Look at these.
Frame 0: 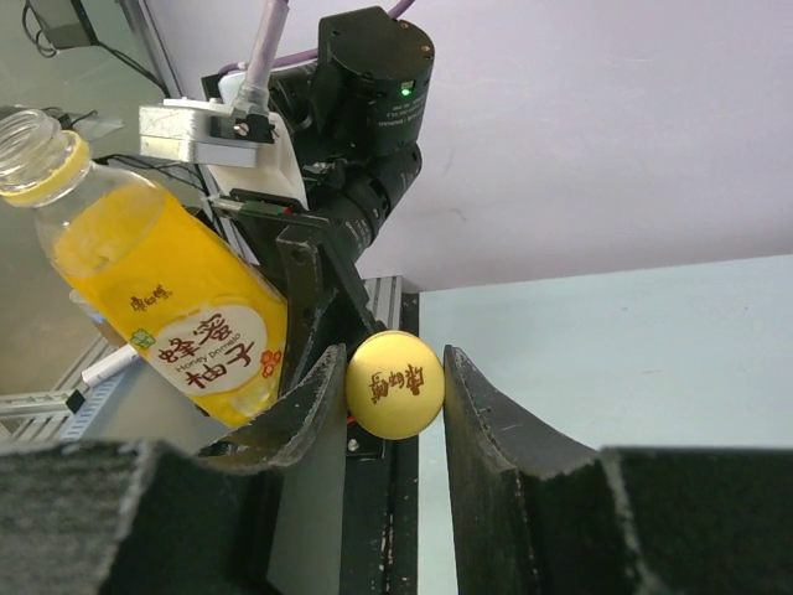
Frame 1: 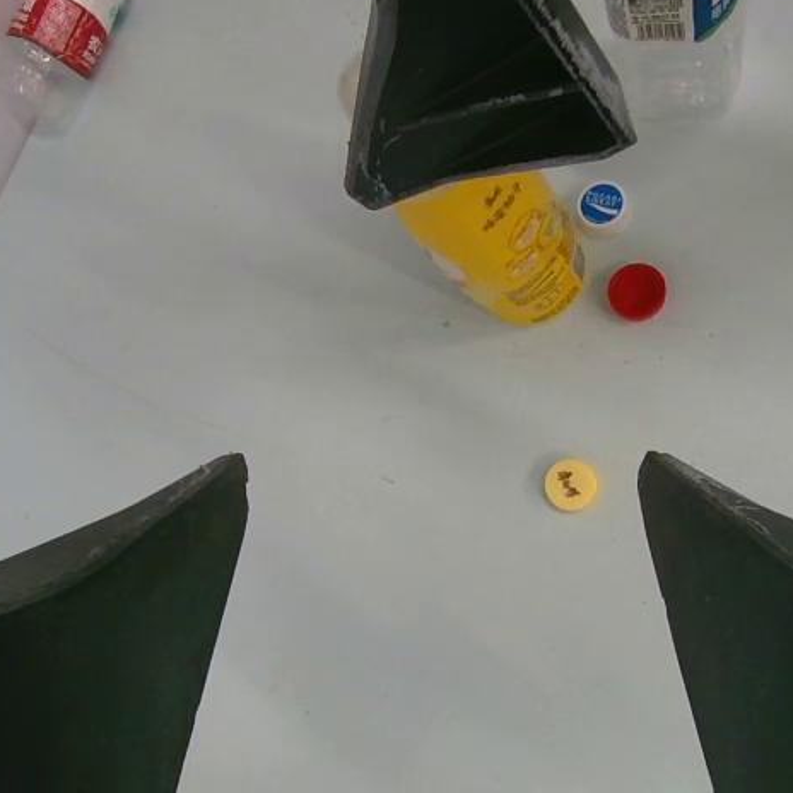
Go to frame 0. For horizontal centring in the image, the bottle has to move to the right.
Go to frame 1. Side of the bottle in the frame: right.
